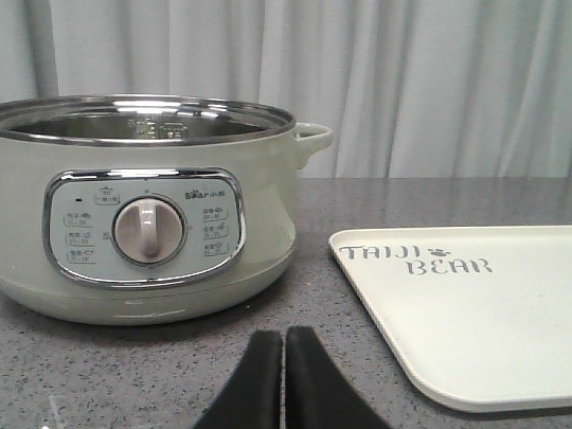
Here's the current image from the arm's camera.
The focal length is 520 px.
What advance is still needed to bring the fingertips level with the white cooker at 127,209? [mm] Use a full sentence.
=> Projected onto the approach axis, the distance from the fingertips to the white cooker at 127,209 comes to 189 mm.
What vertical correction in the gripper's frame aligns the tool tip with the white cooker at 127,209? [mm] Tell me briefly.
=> Move the gripper 28 mm down.
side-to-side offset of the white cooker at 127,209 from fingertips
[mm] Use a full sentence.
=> The left/right gap between the gripper fingers and the white cooker at 127,209 measures 85 mm to the left.
